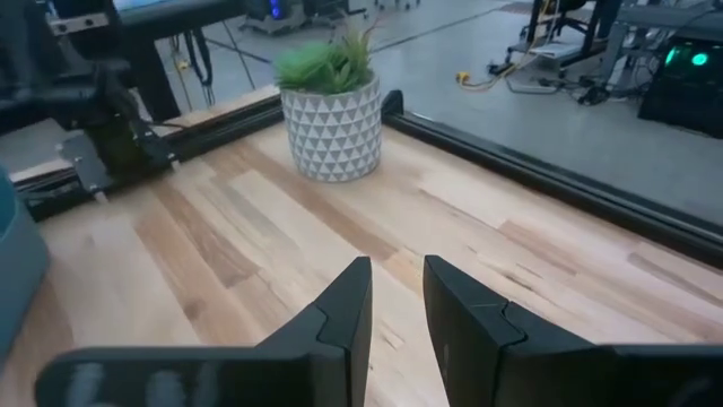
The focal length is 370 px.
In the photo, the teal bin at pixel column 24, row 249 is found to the left of the gripper.
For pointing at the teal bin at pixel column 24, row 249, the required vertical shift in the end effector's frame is down.
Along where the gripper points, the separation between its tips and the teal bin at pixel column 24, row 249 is 0.23 metres.
